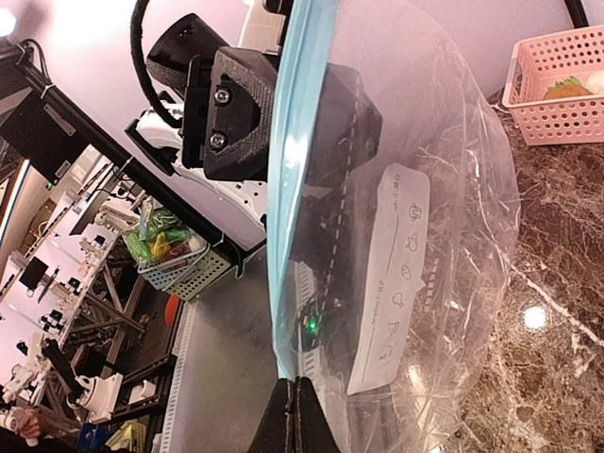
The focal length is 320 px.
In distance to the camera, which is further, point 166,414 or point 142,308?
point 142,308

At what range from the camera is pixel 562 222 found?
28.9 cm

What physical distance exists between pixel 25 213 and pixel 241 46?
5.31 m

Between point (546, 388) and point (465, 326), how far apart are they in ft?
0.38

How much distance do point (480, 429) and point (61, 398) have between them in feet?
12.12

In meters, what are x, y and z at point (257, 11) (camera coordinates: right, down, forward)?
(-0.020, -0.119, 0.151)

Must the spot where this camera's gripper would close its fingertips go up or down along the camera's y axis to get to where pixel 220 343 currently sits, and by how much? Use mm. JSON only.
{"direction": "down", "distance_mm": 186}

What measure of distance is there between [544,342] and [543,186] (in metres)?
0.21

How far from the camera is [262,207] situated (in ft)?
1.49

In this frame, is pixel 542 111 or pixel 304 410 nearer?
pixel 304 410

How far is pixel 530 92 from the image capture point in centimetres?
41.1

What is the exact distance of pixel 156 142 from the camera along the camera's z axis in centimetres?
45.3

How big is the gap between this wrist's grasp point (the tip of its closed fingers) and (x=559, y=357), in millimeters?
287

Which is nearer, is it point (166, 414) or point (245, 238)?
point (166, 414)

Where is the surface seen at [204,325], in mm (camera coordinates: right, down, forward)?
(-208, 229, 715)

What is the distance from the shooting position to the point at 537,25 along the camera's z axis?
1.525 ft

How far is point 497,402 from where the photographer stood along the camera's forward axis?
0.23 m

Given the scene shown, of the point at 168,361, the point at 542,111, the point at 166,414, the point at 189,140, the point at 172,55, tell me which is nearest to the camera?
the point at 189,140

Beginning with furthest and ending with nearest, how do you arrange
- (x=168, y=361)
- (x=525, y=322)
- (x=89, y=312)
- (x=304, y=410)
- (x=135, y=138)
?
(x=89, y=312) > (x=168, y=361) > (x=135, y=138) > (x=525, y=322) > (x=304, y=410)

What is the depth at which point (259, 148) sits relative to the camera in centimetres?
11.7

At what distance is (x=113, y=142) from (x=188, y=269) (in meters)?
0.36

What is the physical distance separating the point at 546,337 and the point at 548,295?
1.81 inches

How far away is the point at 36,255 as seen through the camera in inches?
106.01

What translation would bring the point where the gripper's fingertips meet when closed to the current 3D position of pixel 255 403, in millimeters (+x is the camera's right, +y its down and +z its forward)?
(-59, 220, 354)

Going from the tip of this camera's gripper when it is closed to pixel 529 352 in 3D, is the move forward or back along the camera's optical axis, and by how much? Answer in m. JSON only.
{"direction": "forward", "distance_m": 0.147}

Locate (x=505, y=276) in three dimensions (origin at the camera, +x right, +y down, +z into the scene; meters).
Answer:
(0.242, 0.056, 0.312)

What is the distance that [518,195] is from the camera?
0.36 meters
